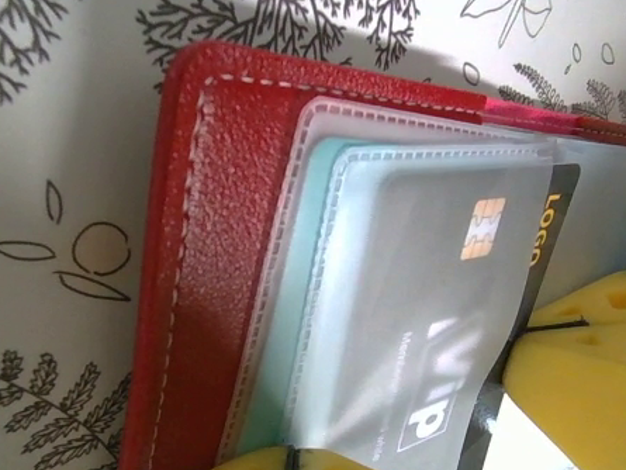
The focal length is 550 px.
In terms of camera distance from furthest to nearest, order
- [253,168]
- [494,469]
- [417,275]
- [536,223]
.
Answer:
[494,469]
[536,223]
[417,275]
[253,168]

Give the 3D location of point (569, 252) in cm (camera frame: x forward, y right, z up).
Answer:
(12.6, 5.7, -0.4)

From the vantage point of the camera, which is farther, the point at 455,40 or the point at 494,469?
the point at 494,469

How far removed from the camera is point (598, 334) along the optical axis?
0.377ft

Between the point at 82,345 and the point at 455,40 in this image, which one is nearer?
the point at 82,345

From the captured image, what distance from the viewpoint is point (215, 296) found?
0.222 feet

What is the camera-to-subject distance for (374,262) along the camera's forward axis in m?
0.08

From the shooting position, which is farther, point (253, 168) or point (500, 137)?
point (500, 137)

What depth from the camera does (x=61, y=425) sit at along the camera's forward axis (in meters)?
0.07

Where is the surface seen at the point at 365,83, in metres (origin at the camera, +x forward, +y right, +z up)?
(0.072, 0.007, 0.019)

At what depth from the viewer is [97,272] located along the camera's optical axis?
0.07 metres

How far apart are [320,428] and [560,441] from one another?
0.195 ft

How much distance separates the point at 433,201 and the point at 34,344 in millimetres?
60

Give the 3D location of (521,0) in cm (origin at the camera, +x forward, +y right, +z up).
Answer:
(10.6, 3.8, 4.3)

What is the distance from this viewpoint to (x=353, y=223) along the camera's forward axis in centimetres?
7.5

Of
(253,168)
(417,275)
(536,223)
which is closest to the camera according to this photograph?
(253,168)

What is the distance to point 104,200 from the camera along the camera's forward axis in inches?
2.63

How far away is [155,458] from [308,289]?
0.103 ft

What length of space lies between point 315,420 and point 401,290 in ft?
0.08

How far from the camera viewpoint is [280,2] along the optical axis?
2.95 inches

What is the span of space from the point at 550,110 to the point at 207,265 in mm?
90

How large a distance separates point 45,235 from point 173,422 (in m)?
0.03

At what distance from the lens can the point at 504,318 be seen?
0.12 m
